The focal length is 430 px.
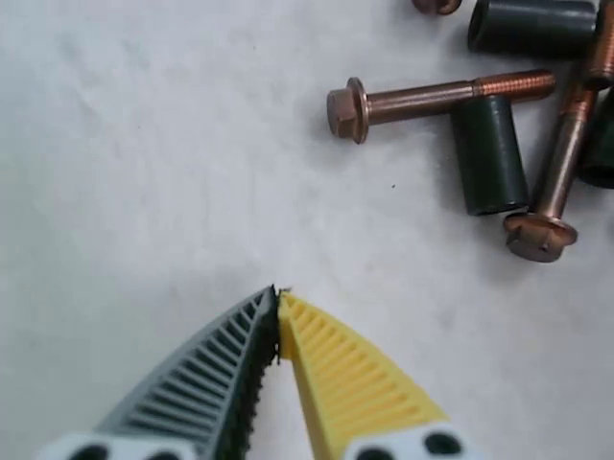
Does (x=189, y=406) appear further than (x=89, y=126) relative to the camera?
No

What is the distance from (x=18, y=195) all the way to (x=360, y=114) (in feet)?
0.43

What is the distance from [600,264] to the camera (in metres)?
0.15

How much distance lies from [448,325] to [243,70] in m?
0.12

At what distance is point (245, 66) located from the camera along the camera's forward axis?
0.561 feet

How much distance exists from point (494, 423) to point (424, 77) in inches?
4.95

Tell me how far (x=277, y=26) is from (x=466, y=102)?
7.9 centimetres

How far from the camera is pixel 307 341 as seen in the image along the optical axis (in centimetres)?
11.0

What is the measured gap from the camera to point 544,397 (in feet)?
0.47

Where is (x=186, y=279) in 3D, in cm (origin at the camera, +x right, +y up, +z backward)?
(-4.4, -1.7, -15.6)

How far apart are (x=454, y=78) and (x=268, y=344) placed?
0.12 metres

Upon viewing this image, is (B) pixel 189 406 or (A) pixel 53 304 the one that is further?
(A) pixel 53 304

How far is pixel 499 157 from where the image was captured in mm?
148

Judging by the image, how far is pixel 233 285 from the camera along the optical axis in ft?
0.50

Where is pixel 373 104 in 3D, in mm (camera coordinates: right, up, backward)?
(23, 46, -154)

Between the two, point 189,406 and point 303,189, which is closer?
point 189,406

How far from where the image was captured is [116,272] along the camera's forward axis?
0.15 m

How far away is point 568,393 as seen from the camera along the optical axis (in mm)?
144

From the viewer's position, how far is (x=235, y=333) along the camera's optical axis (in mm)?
113

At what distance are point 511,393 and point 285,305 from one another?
84 mm

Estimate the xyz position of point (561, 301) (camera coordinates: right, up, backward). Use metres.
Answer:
(0.087, -0.023, -0.149)
